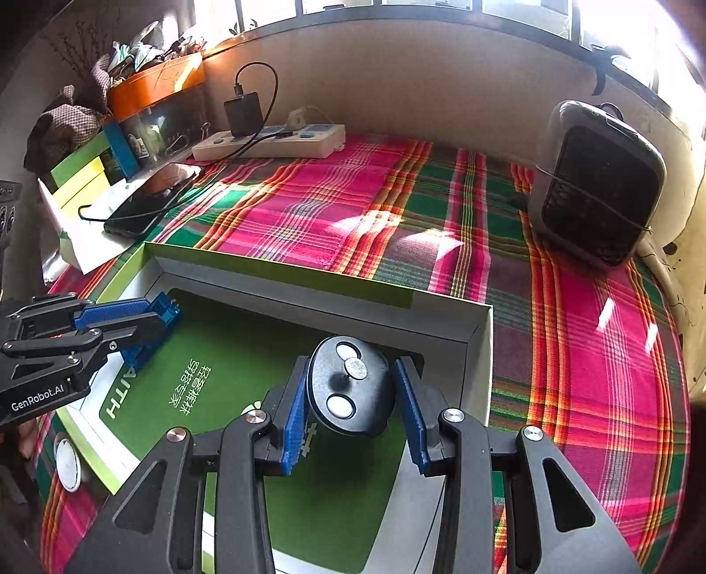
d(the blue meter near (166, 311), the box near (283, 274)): 8.8 cm
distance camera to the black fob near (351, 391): 10.3 cm
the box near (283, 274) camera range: 14.2 cm
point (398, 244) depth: 19.5 cm
